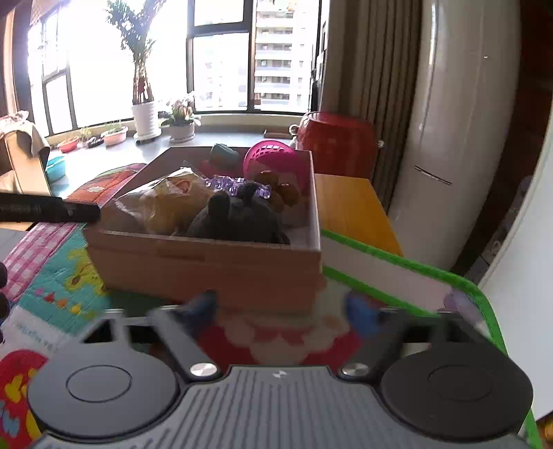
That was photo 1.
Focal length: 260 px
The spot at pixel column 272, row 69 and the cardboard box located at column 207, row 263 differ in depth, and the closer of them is the cardboard box located at column 207, row 263.
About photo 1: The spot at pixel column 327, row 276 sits 235 mm from the camera.
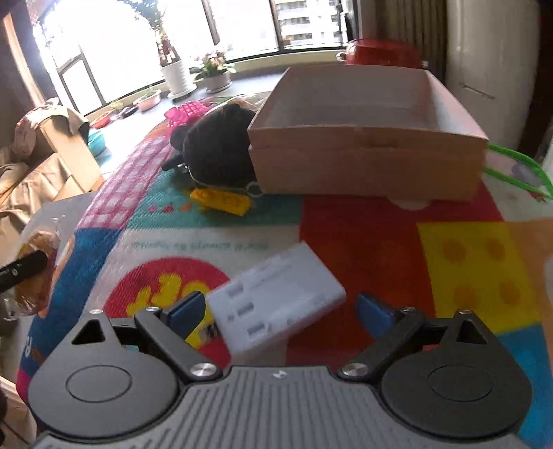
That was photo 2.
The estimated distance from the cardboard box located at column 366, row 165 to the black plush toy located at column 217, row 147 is 132 mm.
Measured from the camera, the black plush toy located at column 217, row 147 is 224 mm away.
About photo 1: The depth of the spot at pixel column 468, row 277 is 830 mm.
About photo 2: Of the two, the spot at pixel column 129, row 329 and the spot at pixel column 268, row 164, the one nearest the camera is the spot at pixel column 129, row 329.
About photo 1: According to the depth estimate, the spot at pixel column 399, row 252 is 279 mm from the camera.
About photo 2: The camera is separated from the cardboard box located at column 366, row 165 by 193 mm.
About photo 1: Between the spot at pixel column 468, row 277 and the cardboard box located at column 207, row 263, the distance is 1056 mm.
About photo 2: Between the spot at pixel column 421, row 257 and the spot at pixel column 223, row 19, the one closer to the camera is the spot at pixel column 421, row 257.
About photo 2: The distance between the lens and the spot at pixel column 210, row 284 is 183 mm.
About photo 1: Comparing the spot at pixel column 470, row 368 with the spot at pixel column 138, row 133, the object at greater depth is the spot at pixel column 138, row 133.
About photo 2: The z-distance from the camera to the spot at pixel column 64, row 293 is 194 mm.
